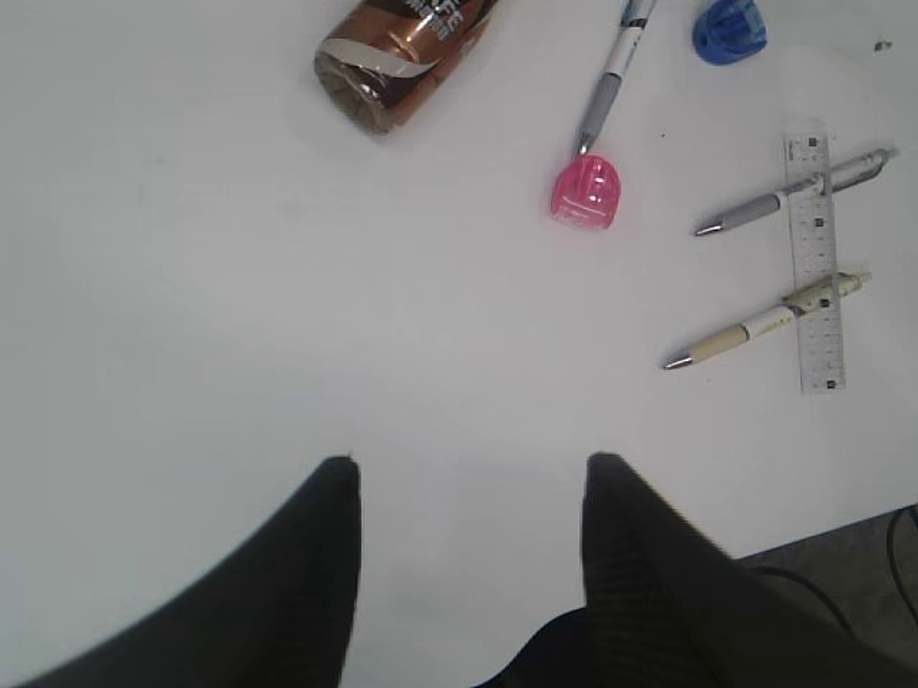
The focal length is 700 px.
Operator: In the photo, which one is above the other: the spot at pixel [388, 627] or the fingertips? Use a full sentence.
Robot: The fingertips appear above the spot at pixel [388, 627] in the photo.
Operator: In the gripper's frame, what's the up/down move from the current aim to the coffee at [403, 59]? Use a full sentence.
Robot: In gripper coordinates, the vertical delta from the gripper's pointing axis to the coffee at [403, 59] is 68mm up.
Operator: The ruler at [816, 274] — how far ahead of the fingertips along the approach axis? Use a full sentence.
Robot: The remaining forward travel before the fingers are even with the ruler at [816, 274] is 326mm.
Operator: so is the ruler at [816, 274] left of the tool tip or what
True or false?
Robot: False
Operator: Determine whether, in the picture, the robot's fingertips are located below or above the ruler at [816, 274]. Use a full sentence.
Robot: The robot's fingertips appear below the ruler at [816, 274] in the picture.
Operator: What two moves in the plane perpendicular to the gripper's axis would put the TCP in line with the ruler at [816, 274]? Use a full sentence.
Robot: The sideways and vertical offset from the gripper's axis to the ruler at [816, 274] is 219mm right and 60mm down.
